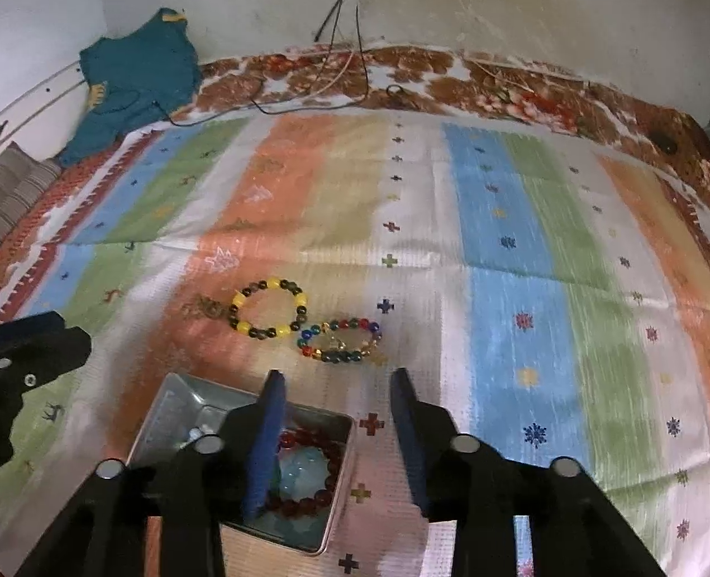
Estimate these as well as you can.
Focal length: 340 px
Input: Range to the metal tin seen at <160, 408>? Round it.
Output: That's 21 centimetres.
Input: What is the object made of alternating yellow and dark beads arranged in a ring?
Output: A beaded bracelet
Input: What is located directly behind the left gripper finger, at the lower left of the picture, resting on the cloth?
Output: A metal tray
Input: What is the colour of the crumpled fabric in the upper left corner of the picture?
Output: The crumpled fabric is teal.
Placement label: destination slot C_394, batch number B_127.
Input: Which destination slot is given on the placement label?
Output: The destination slot given on the label is C_394.
